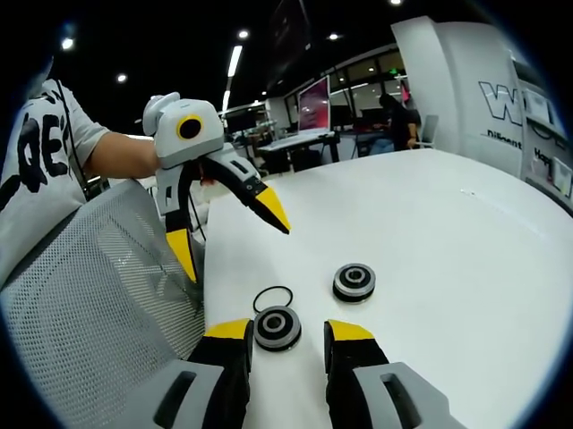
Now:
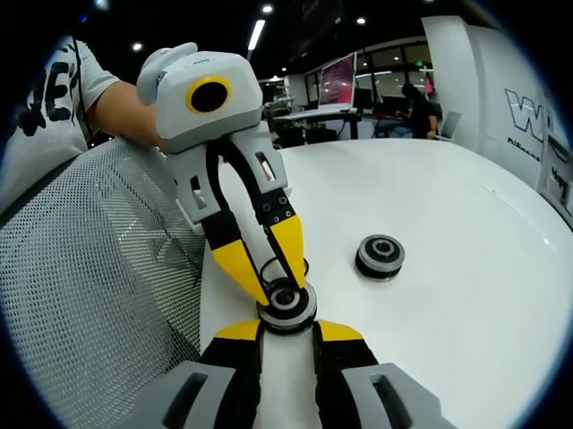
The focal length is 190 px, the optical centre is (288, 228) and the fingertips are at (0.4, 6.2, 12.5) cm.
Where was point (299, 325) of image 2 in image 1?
[286, 344]
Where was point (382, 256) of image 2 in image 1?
[355, 283]
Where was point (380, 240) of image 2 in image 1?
[352, 269]
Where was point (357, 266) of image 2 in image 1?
[334, 293]
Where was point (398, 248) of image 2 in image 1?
[369, 273]
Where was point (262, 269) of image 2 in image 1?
[255, 300]
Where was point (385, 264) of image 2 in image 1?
[358, 290]
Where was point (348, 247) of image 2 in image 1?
[326, 275]
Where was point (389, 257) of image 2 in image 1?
[361, 283]
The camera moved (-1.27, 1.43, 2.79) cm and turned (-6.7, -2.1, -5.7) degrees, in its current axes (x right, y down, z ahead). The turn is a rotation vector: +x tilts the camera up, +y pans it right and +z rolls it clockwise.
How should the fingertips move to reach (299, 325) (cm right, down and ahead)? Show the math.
Same point in image 1: (286, 344)
Lens distortion: too large to triangulate
Estimated depth ~ 11.1 cm
Right of the camera ~ 0.7 cm
Down from the camera ~ 6.2 cm
Offset = (right, down, depth) - fingertips = (0.7, 6.2, 11.1) - (0.4, 6.2, 12.5) = (0.3, 0.0, -1.4) cm
Between the fingers? yes
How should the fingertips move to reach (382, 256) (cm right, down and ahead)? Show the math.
Same point in image 1: (355, 283)
Lens distortion: too large to triangulate
Estimated depth ~ 13.8 cm
Right of the camera ~ 7.6 cm
Down from the camera ~ 2.2 cm
Offset = (right, down, depth) - fingertips = (7.6, 2.2, 13.8) - (0.4, 6.2, 12.5) = (7.2, -4.0, 1.3) cm
Between the fingers? no
